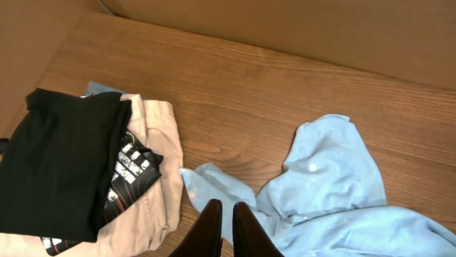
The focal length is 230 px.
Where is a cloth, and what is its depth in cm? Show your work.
Pixel: (58, 164)
Opposite edges: (41, 235), (75, 97)
Span in the image = sqrt((75 - 41)^2 + (235 - 97)^2) = 142 px
Actual span ≈ 20.9 cm
Depth = focal length * actual span / span in the image = 230 * 20.9 / 142 = 33.9 cm
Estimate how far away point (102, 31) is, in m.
0.588
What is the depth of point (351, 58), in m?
0.479
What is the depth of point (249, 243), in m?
0.061
